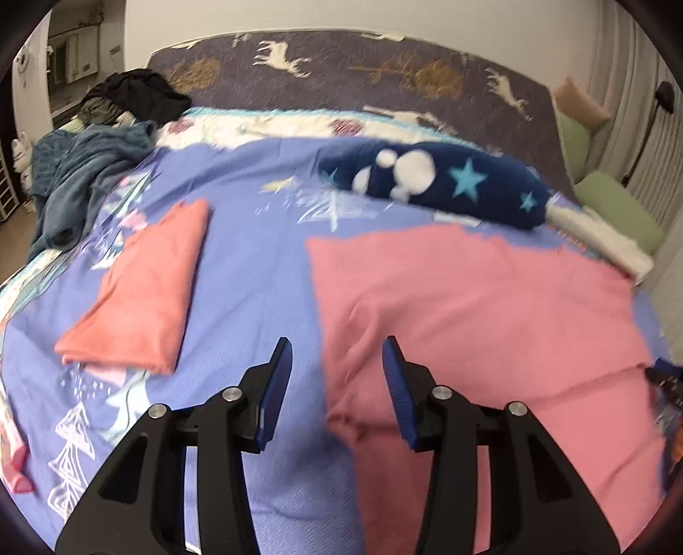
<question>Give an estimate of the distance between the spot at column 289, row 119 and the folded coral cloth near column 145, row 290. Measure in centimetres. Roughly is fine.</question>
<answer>60</answer>
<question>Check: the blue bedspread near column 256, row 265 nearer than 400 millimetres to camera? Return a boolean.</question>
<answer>True</answer>
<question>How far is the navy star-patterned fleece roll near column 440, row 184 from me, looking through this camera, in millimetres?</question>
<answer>343</answer>
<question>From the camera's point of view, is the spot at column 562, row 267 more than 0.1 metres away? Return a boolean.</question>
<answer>True</answer>
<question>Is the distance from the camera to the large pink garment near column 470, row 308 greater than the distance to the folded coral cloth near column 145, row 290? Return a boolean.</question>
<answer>False</answer>
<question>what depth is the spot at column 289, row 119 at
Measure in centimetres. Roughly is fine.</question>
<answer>63</answer>
